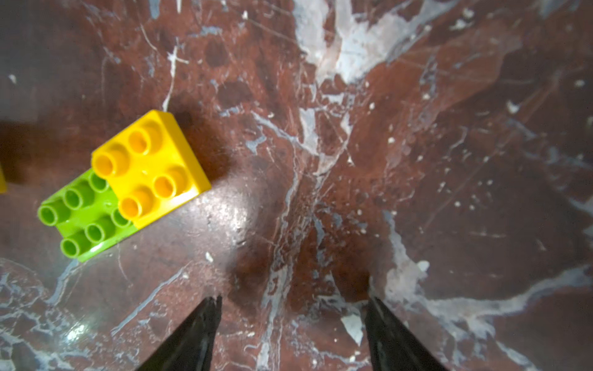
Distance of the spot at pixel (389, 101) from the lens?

About 8.1 centimetres.

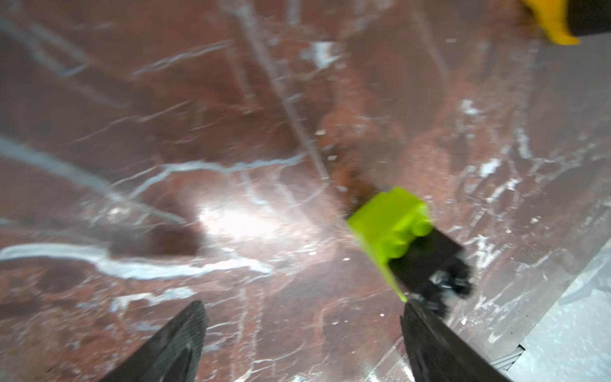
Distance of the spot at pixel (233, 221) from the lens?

About 11.3 centimetres.

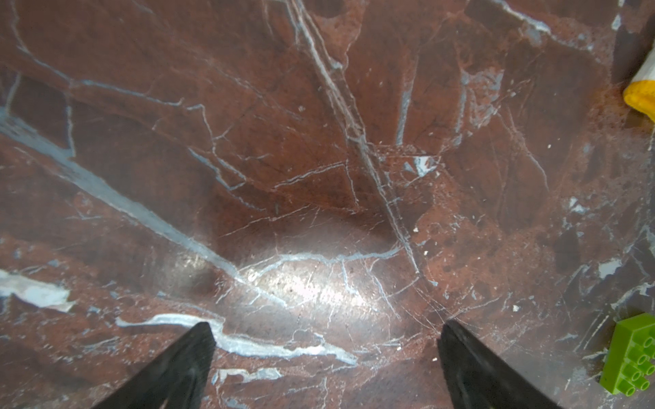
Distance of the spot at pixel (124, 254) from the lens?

About 10.0 centimetres.

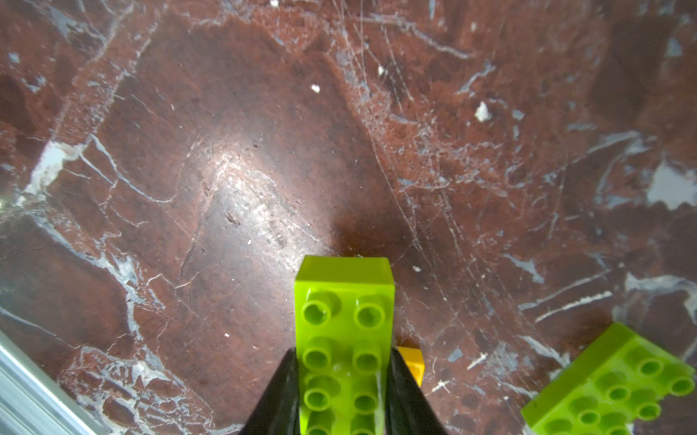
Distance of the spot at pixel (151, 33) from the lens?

About 9.7 centimetres.

